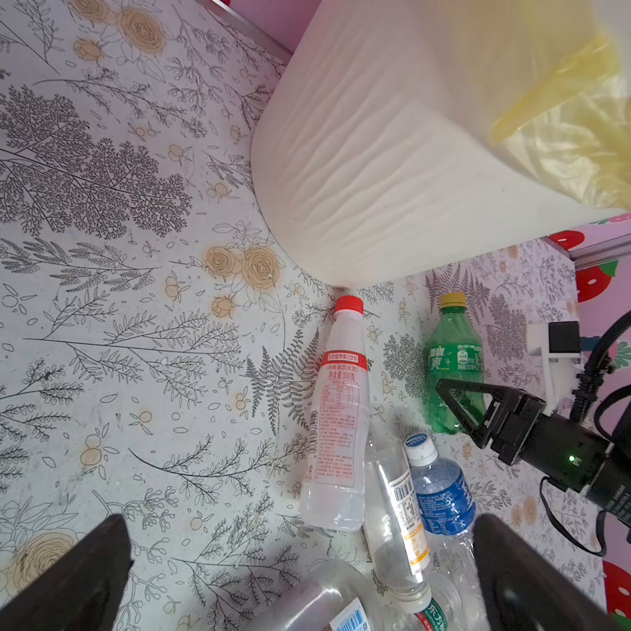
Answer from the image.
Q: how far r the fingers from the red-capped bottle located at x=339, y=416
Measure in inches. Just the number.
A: 8.6
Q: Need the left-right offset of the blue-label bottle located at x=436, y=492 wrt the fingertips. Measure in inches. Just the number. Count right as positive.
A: +5.5
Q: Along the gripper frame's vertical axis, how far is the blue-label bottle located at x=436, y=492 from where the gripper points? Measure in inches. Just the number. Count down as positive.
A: +8.4
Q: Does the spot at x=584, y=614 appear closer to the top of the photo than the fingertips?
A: no
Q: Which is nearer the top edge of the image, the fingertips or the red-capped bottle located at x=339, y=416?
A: the red-capped bottle located at x=339, y=416
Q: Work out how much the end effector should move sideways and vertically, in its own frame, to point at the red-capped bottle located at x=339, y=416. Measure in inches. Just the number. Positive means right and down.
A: [+1.3, +4.4]
